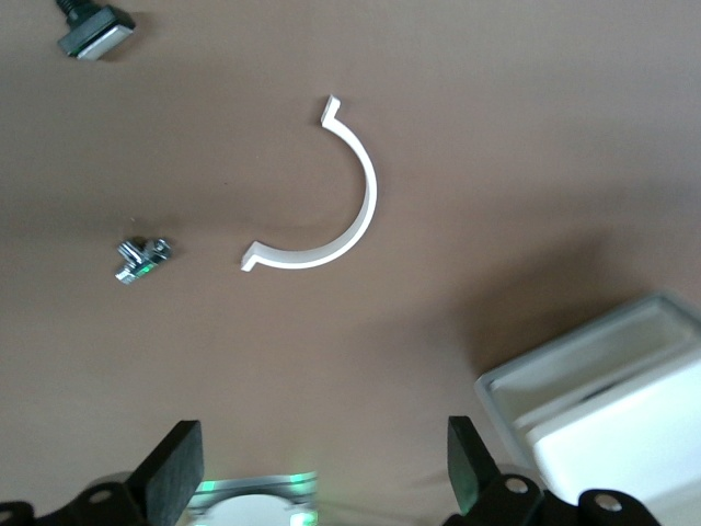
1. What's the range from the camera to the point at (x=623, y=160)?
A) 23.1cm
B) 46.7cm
B
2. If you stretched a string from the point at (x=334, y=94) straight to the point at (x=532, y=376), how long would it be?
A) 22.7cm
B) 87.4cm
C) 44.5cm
C
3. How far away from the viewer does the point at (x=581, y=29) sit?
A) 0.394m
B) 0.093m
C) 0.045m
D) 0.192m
A
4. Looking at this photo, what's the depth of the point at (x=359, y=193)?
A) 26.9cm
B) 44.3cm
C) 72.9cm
B
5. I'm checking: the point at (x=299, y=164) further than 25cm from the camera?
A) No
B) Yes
B
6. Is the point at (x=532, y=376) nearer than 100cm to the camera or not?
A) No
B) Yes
B
